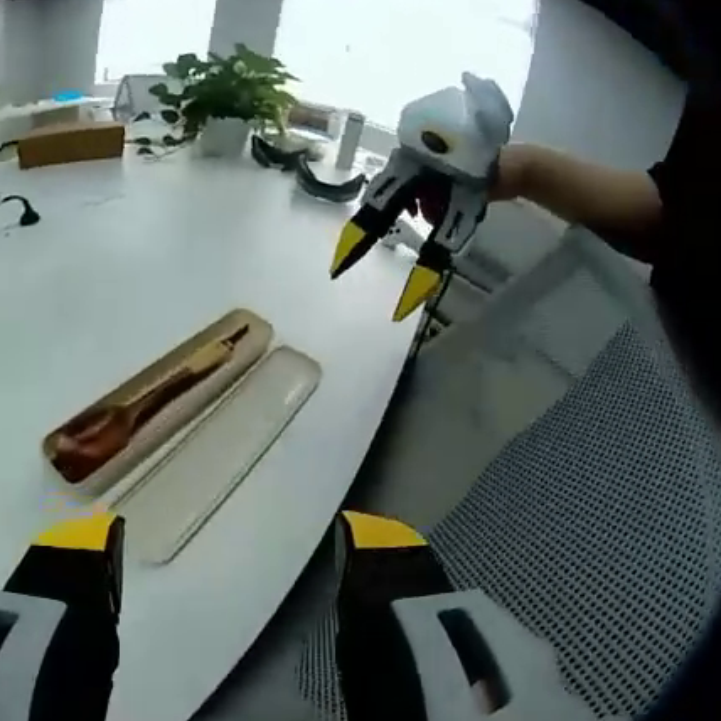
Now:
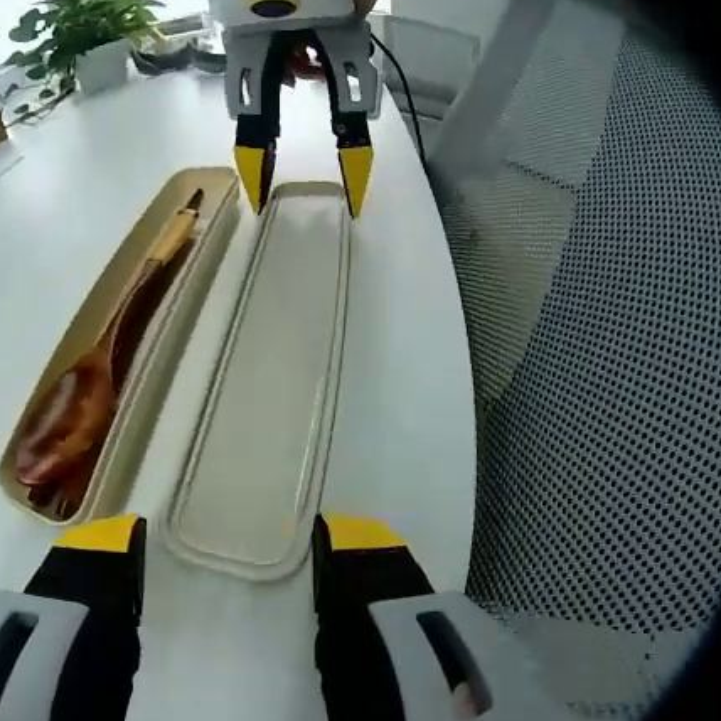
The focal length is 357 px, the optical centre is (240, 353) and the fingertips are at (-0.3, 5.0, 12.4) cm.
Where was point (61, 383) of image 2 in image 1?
[104, 413]
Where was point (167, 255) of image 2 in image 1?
[198, 369]
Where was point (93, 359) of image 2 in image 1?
[126, 410]
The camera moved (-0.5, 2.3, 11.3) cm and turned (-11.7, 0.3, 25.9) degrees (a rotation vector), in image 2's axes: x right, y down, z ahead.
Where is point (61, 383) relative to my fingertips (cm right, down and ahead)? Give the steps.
Match in image 1: (104, 413)
Lens distortion: too large to triangulate
Depth by eye ≈ 14.2 cm
Right of the camera ≈ -7.8 cm
Down from the camera ≈ 1.3 cm
From the fingertips = (right, down, depth) - fingertips = (-7.8, 1.3, 14.2) - (-0.3, 5.0, 12.4) = (-7.5, -3.7, 1.8) cm
Is that point where the fingertips would close? no
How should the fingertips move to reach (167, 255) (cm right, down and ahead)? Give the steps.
Match in image 1: (198, 369)
Lens distortion: too large to triangulate
Depth by eye ≈ 19.3 cm
Right of the camera ≈ -4.1 cm
Down from the camera ≈ -5.5 cm
From the fingertips = (right, down, depth) - fingertips = (-4.1, -5.5, 19.3) - (-0.3, 5.0, 12.4) = (-3.8, -10.5, 6.9) cm
Is that point where the fingertips would close? no
